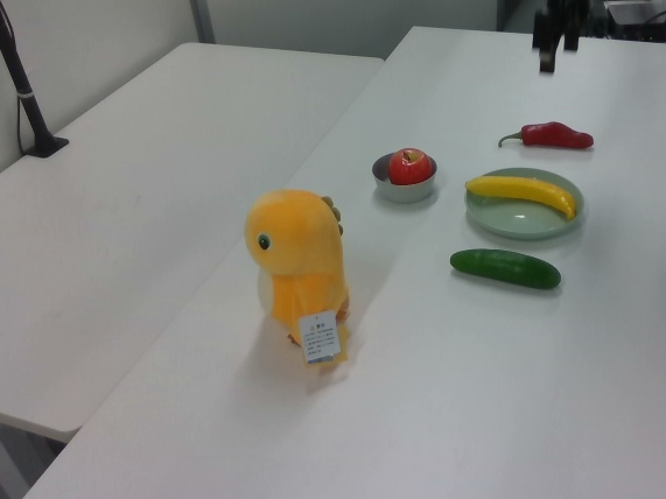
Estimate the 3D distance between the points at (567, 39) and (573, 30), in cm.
1.7
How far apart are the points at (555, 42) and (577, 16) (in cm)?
7.0
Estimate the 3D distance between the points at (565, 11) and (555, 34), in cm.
3.5
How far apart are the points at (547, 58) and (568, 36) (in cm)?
10.0
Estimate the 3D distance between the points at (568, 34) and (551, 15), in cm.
13.1
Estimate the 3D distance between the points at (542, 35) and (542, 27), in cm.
1.1
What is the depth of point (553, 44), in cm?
103.9
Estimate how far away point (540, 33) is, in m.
1.018
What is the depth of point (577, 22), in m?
1.087
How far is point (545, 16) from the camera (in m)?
1.004
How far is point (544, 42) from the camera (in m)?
1.052
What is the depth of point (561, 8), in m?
1.022
